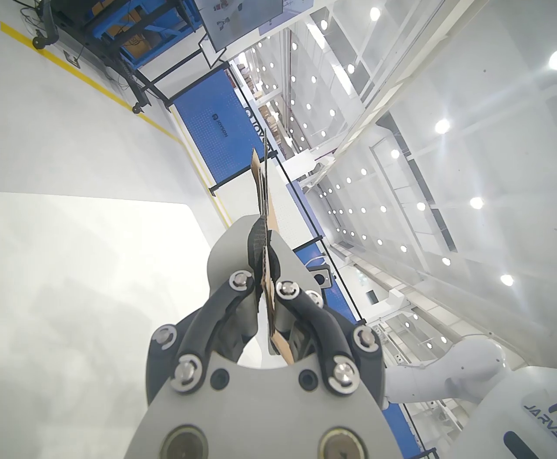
(1) Depth to the surface at <235, 90>, please. I need it in cm. Round it. Spell it out.
Solution: Three hundred seven centimetres.
(2) Estimate the camera's range to the surface at <366, 44>. I need it in cm. Round it. Spell it out.
Solution: Three hundred forty-five centimetres.
(3) How far from the camera would you say the surface at <304, 116> is, in cm? Round it. Spell it out.
Solution: Six hundred thirty-four centimetres.
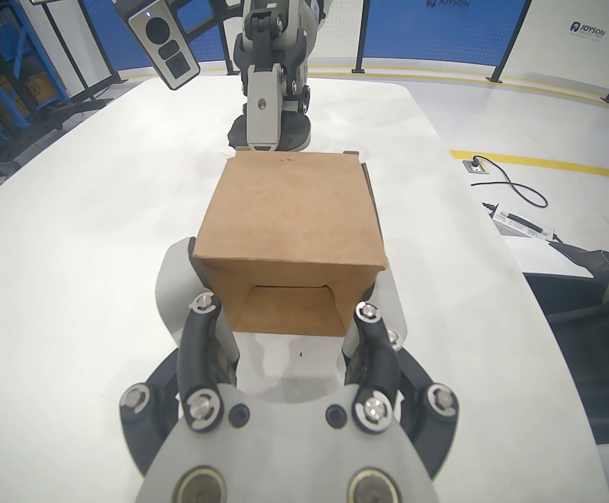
(4) Depth to the carton at <290, 223>, please. I need it in cm. Round it. Spell it out.
Solution: Ten centimetres.
(5) Estimate the camera's range to the surface at <75, 105>. I need it in cm. Round it. Spell it out.
Solution: One hundred eighty centimetres.
(6) How far from the camera would you say the surface at <72, 262> is, in cm? Round it. Spell it out.
Solution: Nineteen centimetres.
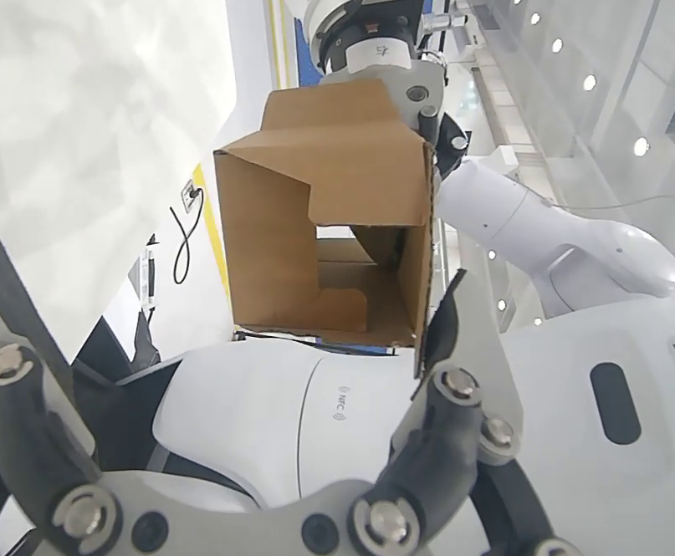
(7) Depth to the surface at <607, 489>, please. I need it in cm. Round it. Spell it out.
Solution: Thirty-two centimetres.
(8) Estimate the camera's range to the brown carton at <270, 252>. I need it in cm. Round it. Spell it out.
Solution: Sixteen centimetres.
(9) How far from the camera would you say the surface at <660, 137> is, in cm? Round it. Spell it out.
Solution: Four hundred seventy-four centimetres.
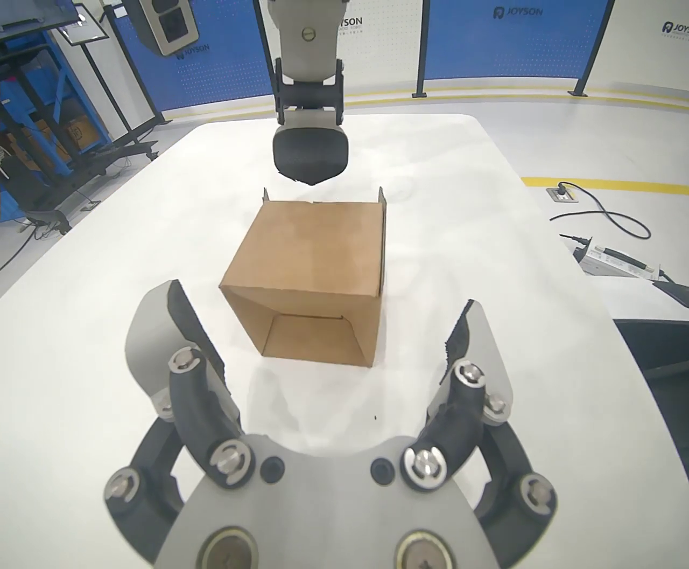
(10) Depth to the surface at <396, 28>, please. I need it in cm. Round it. Spell it out.
Solution: Two hundred eight centimetres.
(11) Estimate the camera's range to the surface at <561, 74>. I need it in cm. Round it. Spell it out.
Solution: Two hundred eleven centimetres.
(12) How far from the camera would you say the carton at <310, 254> is, in cm? Round it. Spell it out.
Solution: Fourteen centimetres.
